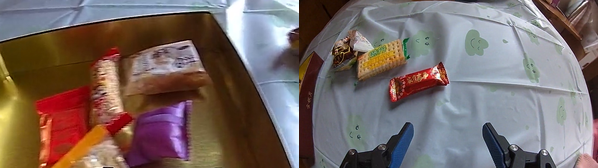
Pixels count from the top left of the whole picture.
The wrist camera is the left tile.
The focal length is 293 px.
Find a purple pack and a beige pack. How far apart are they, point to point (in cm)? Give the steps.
Purple pack: pixel (162, 137), depth ≈ 21.2 cm
Beige pack: pixel (165, 70), depth ≈ 28.4 cm
Offset in the image plane ≈ 5.5 cm
Depth offset = 28.4 - 21.2 = 7.2 cm
Straight-line distance = √(offset in the image plane² + depth offset²) = √(5.5² + 7.2²) = 9.1 cm
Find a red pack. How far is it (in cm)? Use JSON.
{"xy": [65, 127], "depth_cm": 25.6}
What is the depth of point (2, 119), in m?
0.287
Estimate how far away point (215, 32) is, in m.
0.319
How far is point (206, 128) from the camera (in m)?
0.264
